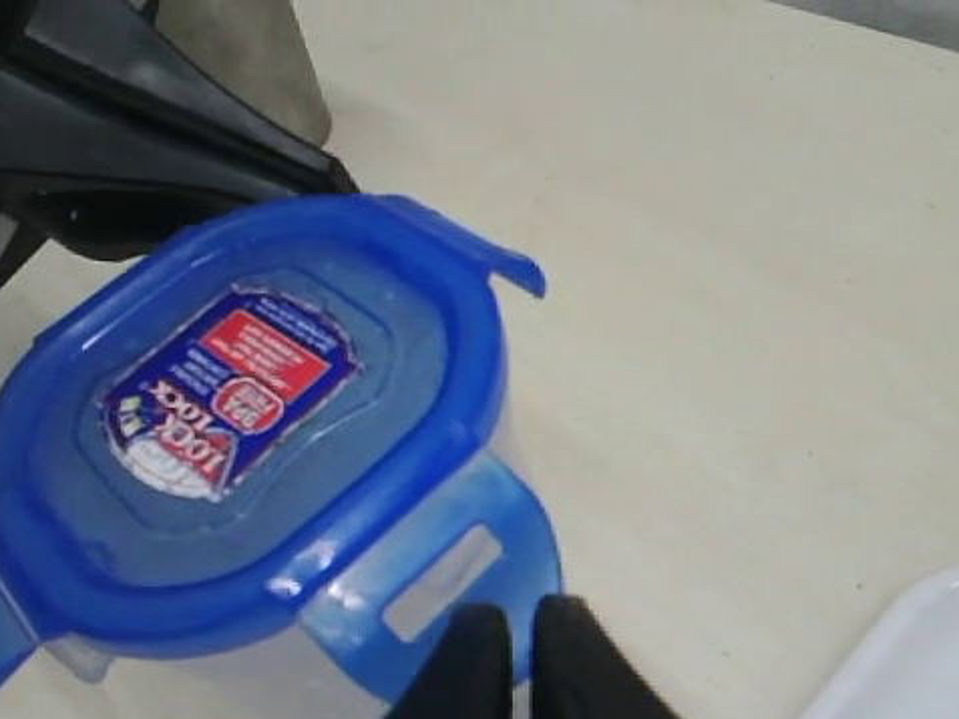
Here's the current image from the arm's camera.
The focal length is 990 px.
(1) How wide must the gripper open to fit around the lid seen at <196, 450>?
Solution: 94 millimetres
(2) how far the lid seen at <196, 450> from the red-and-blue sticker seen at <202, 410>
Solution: 8 millimetres
